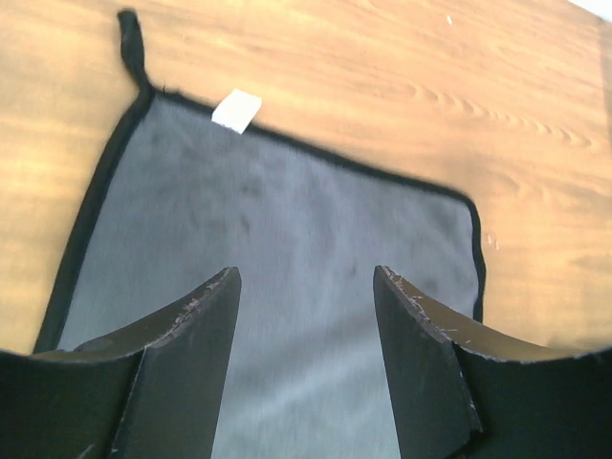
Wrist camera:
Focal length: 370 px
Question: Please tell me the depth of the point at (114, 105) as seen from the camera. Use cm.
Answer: 22.2 cm.

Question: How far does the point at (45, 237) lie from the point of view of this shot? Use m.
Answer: 0.197 m.

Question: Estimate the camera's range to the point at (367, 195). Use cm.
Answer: 28.2 cm.

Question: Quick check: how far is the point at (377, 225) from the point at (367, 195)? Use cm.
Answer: 2.4 cm.

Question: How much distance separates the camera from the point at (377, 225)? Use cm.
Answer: 28.0 cm.

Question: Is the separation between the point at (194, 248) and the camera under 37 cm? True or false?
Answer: True.

